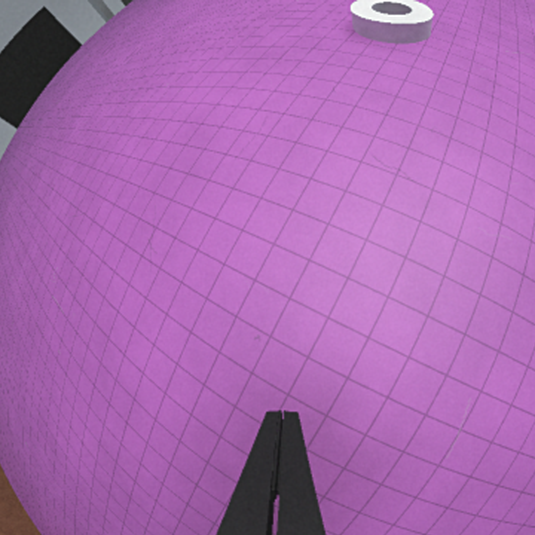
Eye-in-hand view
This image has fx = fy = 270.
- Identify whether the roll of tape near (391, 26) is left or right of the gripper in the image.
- Right
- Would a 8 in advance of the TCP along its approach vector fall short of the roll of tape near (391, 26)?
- No
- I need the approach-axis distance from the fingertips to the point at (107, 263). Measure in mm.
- About 71 mm
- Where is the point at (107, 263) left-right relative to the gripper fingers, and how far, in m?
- 0.122 m to the left
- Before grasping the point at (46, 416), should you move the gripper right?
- No
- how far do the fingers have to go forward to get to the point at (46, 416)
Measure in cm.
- About 1.0 cm
